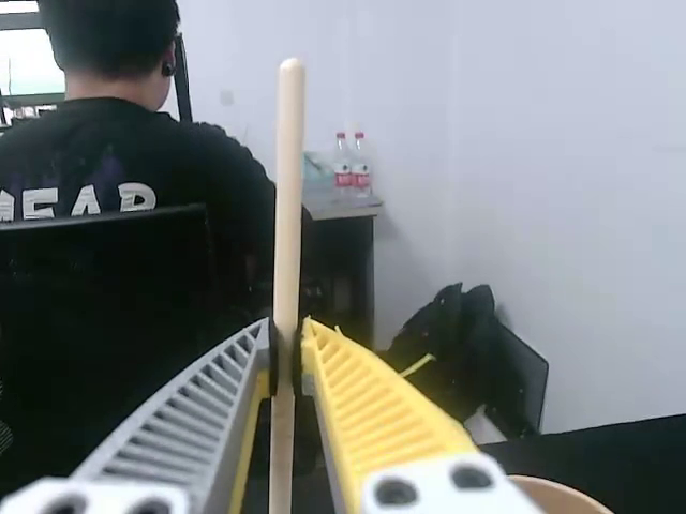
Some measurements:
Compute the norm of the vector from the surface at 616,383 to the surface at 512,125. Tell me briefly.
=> ~57.9 cm
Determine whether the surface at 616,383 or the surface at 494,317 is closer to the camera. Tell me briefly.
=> It looks like the surface at 616,383 is nearer.
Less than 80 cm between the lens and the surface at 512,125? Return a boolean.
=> False
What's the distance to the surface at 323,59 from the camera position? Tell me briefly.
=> It's 158.7 cm away.
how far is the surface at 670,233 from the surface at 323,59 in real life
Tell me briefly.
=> It comes to 118.6 cm.
